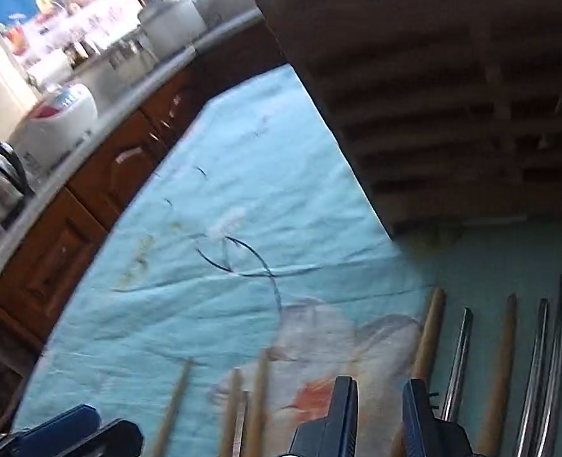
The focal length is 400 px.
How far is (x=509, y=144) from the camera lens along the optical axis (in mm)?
126

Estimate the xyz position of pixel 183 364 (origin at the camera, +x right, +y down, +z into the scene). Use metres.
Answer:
(-0.057, 0.072, 0.208)

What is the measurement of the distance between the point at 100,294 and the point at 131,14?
84.78 inches

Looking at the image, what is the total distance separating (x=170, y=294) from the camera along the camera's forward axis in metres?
0.27

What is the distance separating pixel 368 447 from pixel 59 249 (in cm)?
101.8

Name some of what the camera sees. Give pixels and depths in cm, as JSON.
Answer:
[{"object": "wooden chopstick", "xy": [419, 360], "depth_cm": 13.1}]

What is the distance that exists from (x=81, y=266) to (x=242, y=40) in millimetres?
874

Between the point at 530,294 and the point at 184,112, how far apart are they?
1340 mm

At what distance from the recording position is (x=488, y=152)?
13.3 centimetres

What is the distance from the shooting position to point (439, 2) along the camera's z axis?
0.10 meters

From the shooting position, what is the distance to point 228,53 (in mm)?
1322

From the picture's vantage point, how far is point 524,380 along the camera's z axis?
10.6 centimetres

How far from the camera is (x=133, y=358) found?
240 mm

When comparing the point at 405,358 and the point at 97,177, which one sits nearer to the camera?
the point at 405,358

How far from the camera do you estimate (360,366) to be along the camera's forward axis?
147 millimetres

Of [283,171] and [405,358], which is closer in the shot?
[405,358]

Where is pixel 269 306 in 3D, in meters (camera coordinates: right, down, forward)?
(-0.006, 0.040, 0.201)

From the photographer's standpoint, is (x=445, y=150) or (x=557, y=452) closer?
(x=557, y=452)
